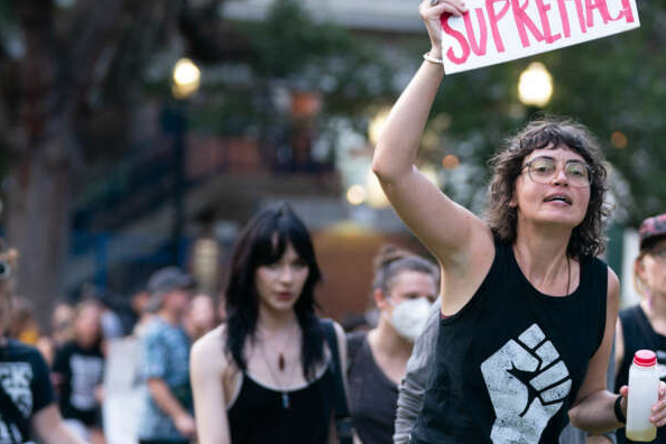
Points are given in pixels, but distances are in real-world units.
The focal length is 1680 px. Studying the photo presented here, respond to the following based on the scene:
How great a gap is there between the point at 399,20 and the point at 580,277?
113 ft

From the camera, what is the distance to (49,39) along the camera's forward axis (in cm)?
2306

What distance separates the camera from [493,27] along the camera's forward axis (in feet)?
14.1

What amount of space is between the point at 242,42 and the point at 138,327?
1407cm

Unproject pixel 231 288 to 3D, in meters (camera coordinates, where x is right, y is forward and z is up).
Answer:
(-0.35, 5.86, -0.23)

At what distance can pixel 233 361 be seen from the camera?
5705 mm

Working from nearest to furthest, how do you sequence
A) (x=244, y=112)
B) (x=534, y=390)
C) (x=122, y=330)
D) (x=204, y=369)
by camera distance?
(x=534, y=390) → (x=204, y=369) → (x=122, y=330) → (x=244, y=112)

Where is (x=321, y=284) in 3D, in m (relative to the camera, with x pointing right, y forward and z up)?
(-0.04, 6.09, -0.23)

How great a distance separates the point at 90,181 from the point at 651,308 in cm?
3161

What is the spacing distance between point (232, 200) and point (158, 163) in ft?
6.15

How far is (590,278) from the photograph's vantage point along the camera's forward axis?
14.2 ft

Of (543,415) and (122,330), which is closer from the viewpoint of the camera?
(543,415)

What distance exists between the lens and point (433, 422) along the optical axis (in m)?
4.22

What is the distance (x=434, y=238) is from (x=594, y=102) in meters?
19.7

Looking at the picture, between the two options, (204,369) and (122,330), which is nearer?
(204,369)

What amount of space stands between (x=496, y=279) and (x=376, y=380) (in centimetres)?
246

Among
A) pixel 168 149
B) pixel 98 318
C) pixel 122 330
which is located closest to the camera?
pixel 98 318

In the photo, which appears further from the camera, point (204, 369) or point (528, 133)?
point (204, 369)

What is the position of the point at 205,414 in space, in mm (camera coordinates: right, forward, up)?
(-421, 5594, -638)

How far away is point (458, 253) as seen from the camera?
4164mm

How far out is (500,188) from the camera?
4.42m

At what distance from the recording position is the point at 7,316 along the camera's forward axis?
6608 mm

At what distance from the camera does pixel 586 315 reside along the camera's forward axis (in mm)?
4299
